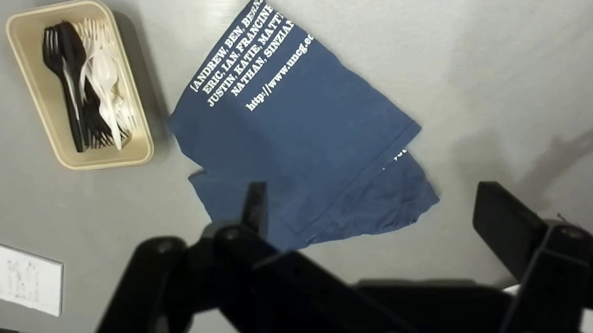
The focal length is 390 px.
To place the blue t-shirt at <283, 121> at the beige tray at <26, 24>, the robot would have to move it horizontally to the left in the image.
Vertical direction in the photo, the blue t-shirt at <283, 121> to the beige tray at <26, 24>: up.
